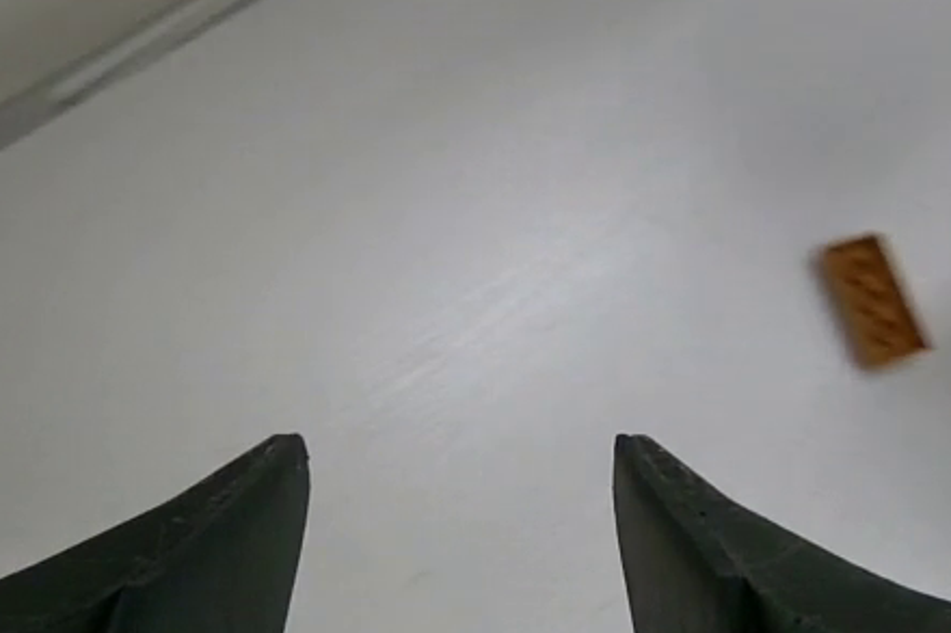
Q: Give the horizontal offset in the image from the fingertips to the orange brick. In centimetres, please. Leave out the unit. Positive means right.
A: 20
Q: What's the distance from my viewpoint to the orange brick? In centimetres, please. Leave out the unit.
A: 41
